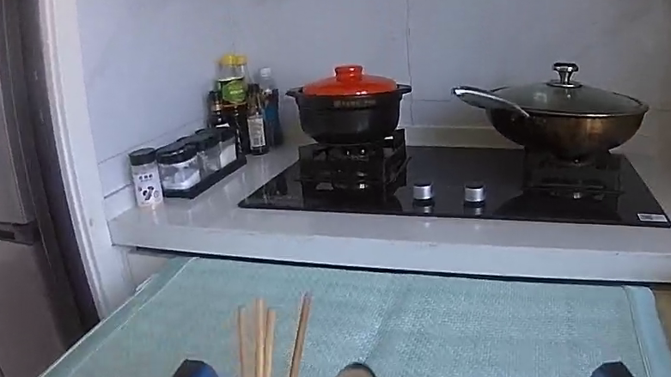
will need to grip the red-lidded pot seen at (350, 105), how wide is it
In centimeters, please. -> ~20.1 cm.
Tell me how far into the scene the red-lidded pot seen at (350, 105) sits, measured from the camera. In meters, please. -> ~0.967 m.
